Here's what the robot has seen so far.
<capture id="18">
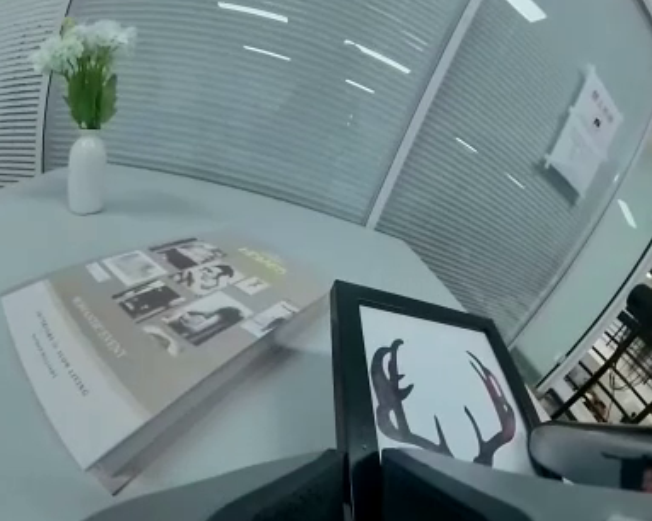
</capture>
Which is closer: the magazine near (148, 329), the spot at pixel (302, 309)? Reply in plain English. I'd say the magazine near (148, 329).
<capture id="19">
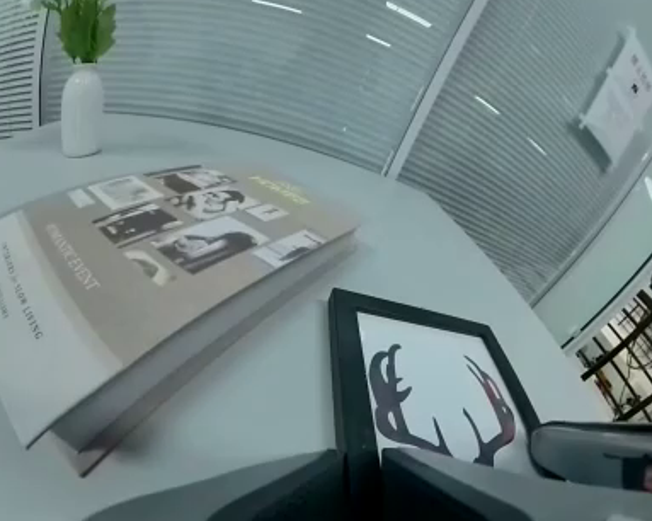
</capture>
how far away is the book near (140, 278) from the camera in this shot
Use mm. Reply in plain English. Approximately 105 millimetres.
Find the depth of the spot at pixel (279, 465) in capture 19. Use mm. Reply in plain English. Close to 68 millimetres.
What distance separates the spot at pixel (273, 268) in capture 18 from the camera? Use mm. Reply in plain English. Roughly 275 millimetres from the viewpoint.
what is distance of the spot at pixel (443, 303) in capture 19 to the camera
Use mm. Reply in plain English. It's 233 millimetres away.
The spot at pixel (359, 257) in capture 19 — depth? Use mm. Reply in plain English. It's 256 millimetres away.
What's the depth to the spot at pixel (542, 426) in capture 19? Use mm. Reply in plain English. 102 millimetres from the camera.
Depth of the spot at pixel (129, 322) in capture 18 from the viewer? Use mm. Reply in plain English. About 147 millimetres.
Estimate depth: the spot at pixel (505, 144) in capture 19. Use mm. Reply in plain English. 698 millimetres.
